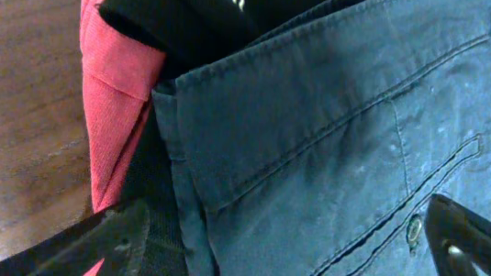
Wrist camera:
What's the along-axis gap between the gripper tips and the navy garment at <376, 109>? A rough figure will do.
2 inches

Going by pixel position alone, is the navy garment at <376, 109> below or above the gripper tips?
above

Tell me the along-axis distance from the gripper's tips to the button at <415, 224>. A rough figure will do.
2 inches

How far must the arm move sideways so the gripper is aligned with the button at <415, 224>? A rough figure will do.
right by 3 inches

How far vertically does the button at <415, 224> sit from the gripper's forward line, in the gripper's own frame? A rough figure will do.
down by 2 inches

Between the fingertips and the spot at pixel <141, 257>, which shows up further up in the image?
the fingertips

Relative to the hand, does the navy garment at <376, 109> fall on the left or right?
right

